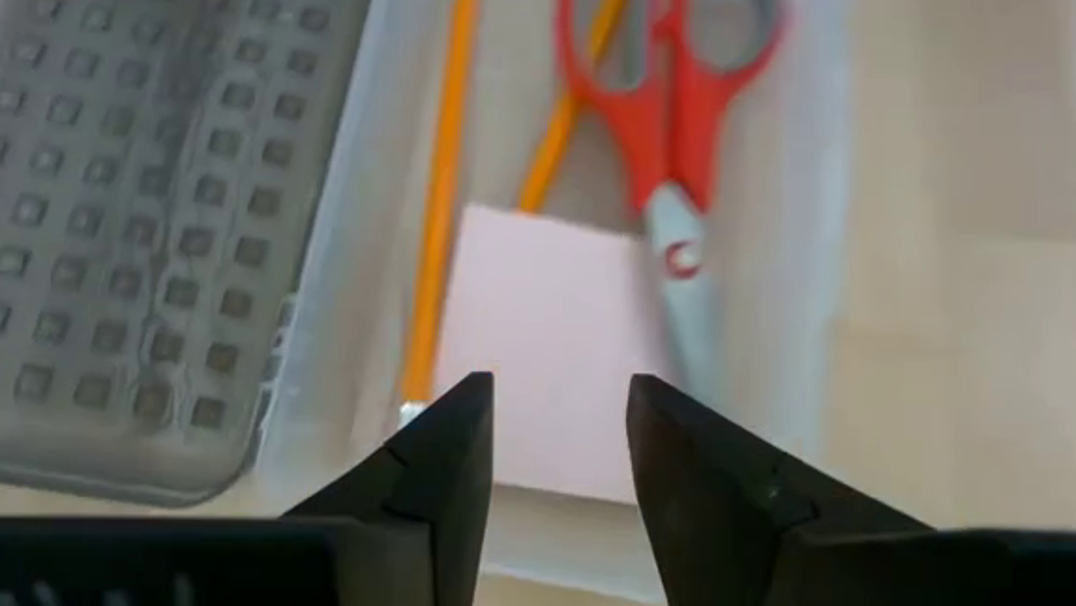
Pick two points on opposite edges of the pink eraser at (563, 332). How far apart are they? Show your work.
Physical size: about 7.4 cm
Edges: (537, 488), (581, 226)
Apparent size = sqrt((581 - 537)^2 + (488 - 226)^2) = 266 px
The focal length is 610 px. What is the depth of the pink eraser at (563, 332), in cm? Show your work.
Distance from the camera = focal length * physical size / apparent size = 610 * 7.4 / 266 = 17.0 cm
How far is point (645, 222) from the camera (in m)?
0.182
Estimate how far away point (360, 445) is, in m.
0.177
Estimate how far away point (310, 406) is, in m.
0.179
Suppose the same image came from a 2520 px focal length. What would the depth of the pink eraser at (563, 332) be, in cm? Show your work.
Distance from the camera = focal length * physical size / apparent size = 2520 * 7.4 / 266 = 70.1 cm
